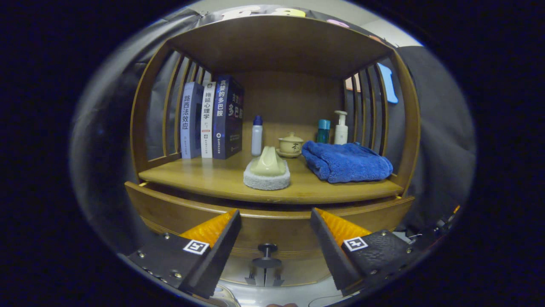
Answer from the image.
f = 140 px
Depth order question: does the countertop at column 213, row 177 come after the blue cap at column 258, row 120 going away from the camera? no
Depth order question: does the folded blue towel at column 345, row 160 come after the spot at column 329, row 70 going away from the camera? no
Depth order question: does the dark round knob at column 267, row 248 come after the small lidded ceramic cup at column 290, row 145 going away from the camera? no
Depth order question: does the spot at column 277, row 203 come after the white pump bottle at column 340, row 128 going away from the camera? no
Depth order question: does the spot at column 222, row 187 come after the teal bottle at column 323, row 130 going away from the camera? no
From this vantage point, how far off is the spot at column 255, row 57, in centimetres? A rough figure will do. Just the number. 33
